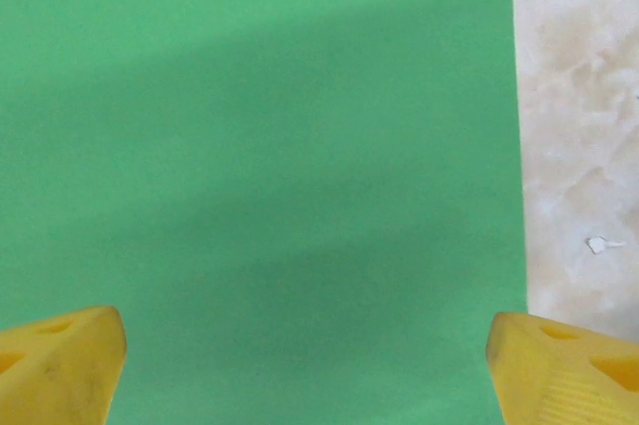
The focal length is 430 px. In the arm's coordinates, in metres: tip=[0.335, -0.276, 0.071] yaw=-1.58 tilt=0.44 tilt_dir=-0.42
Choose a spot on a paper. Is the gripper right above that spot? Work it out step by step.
Paper: at (245, 161)
Spot straight below the gripper: (275, 265)
Offset right in the image ≈ -0.010 m
Offset up in the image ≈ 0.037 m
Image right, in the arm's axes = (cos(yaw), sin(yaw)) = (cos(-1.58), sin(-1.58)) = (-0.009, -1.000)
Image up, in the arm's axes = (-sin(yaw), cos(yaw)) = (1.000, -0.009)
Move = offset right × image right + offset up × image up = -0.010 × (-0.009, -1.000) + 0.037 × (1.000, -0.009) = (0.037, 0.010) m
Goal = tip + move = (0.335, -0.276) + (0.037, 0.010) = (0.372, -0.266) m
Distance to move = √(0.037² + 0.010²) = 0.038 m
Lined up (within 0.02 m)? 0.038 ≥ 0.02, so no
